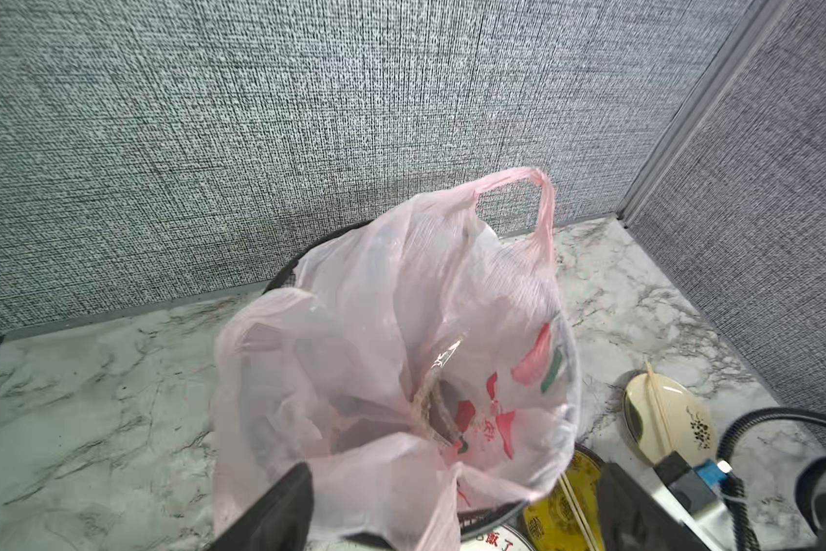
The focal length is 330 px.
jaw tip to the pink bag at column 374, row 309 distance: 0.214 metres.
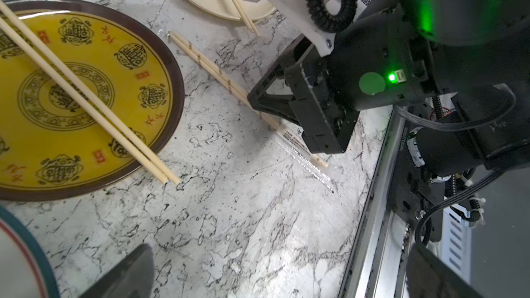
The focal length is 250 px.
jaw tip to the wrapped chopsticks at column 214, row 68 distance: 0.188 metres.
